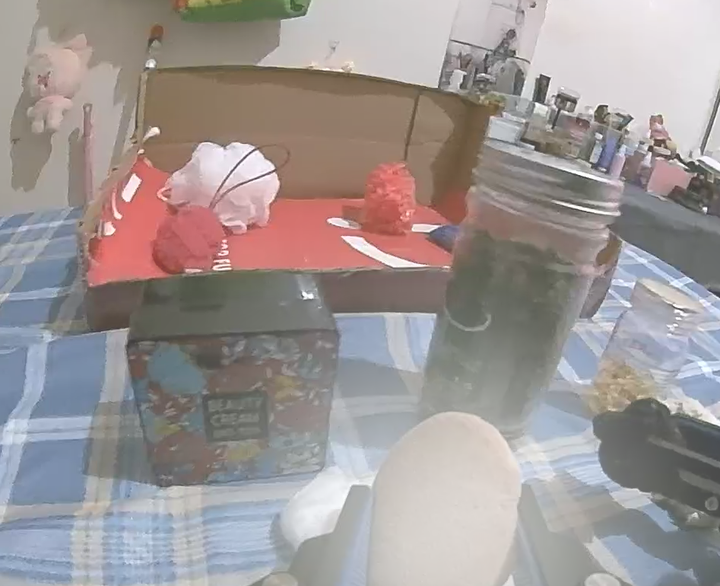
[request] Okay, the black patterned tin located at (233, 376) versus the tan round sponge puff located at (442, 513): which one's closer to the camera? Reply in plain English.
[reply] The tan round sponge puff is nearer the lens.
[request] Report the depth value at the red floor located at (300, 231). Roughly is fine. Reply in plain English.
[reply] About 40 centimetres from the camera.
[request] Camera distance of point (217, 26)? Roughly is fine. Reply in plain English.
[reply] Point (217, 26) sits about 106 centimetres away.
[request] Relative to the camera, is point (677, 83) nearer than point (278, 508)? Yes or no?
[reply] No.
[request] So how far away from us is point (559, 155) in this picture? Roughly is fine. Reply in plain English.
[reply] 125 centimetres, roughly.
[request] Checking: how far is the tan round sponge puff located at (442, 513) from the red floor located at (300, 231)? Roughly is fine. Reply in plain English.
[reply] approx 33 centimetres
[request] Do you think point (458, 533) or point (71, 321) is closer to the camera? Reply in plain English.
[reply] Point (458, 533) is the nearer one.
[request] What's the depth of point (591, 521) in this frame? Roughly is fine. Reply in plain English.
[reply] It's 16 centimetres away.
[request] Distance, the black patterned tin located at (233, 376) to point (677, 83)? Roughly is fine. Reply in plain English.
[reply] That's roughly 209 centimetres.
